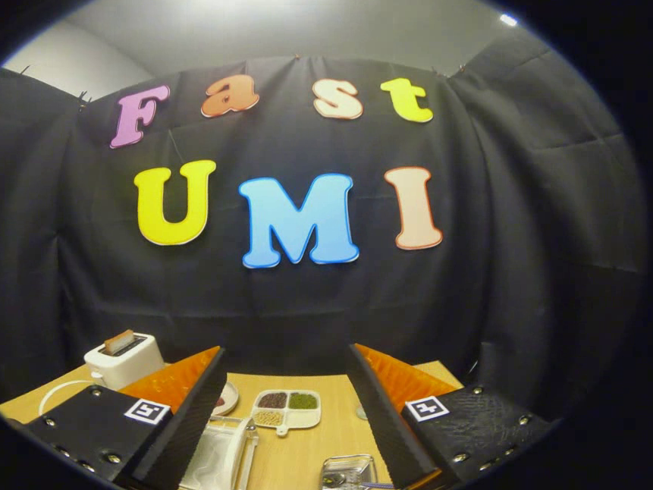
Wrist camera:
What's the z-distance of the small round plate @ (227, 398) from the camera? Answer: It's about 18.1 in away.
The small round plate @ (227, 398) and the surface at (306, 397): distance? Answer: That's roughly 7.6 in.
From the camera, how far is the surface at (240, 72)? Answer: It's about 29.1 in away.
